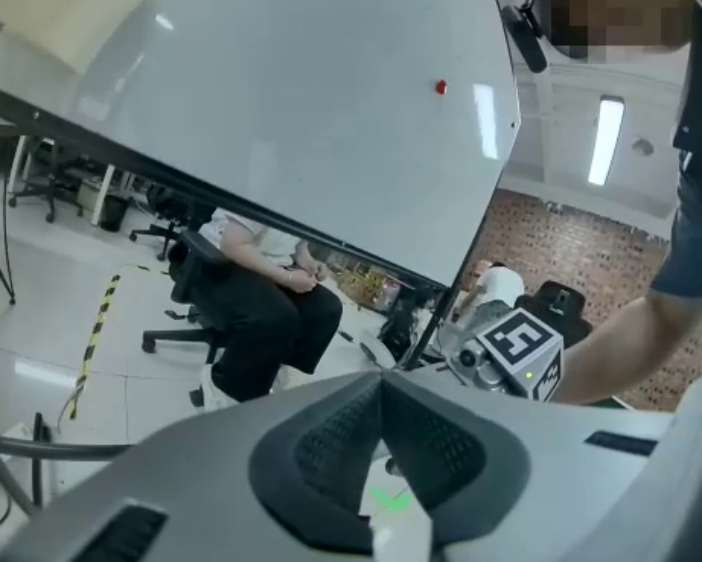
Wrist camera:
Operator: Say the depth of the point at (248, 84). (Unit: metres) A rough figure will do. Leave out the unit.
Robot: 0.18
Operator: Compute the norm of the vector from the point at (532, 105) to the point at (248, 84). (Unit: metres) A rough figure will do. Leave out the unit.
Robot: 3.47
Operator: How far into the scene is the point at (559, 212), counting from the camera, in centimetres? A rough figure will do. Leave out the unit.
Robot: 263
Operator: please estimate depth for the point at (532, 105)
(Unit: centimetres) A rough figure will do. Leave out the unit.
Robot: 182
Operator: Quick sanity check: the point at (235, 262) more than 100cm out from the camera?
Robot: No.
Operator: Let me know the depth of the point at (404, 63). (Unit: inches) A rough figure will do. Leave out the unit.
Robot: 11
